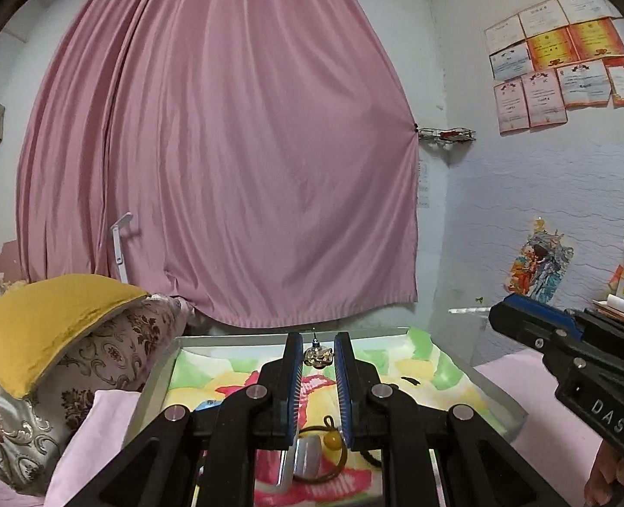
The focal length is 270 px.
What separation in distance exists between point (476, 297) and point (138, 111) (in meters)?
1.955

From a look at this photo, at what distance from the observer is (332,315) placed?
133.0 cm

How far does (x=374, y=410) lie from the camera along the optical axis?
0.068m

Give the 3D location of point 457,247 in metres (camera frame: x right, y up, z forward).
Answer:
(0.791, 0.044, 1.300)

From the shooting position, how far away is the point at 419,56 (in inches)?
47.54

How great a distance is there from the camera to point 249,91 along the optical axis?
107.8 cm

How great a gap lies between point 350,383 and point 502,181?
1291mm

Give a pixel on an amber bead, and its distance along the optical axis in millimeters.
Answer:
[333, 438], 184 millimeters

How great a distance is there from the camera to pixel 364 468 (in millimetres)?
158

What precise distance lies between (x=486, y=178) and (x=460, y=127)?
367mm

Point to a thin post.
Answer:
(318, 355)

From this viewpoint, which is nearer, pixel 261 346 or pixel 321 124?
pixel 261 346

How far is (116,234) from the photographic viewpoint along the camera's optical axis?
1045mm

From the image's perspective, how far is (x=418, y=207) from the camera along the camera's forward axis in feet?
4.456

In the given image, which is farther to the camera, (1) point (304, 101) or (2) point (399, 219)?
(2) point (399, 219)

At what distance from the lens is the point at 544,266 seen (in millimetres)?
740

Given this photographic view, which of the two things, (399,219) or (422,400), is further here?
(399,219)

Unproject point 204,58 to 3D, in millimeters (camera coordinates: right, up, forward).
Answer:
(-550, 1011, 1014)

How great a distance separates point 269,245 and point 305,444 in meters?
1.134
